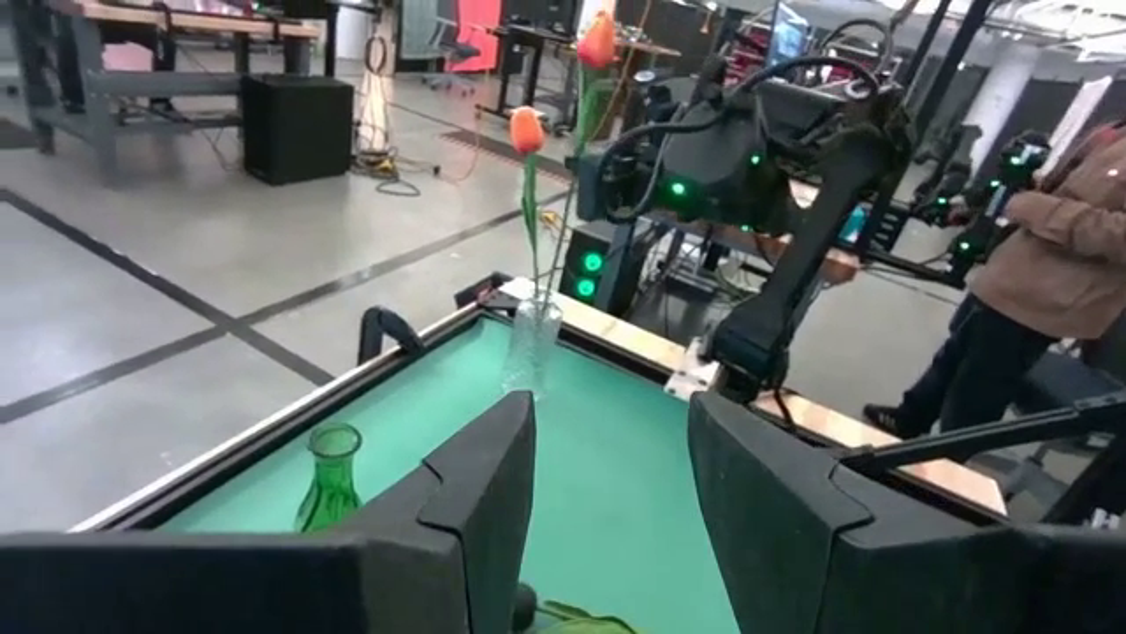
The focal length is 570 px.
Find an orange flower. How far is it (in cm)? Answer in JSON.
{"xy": [525, 131], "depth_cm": 56.5}
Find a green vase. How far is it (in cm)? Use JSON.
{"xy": [329, 502], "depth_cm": 41.6}
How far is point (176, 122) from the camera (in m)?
3.156
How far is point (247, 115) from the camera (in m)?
3.288
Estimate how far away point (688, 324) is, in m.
2.650
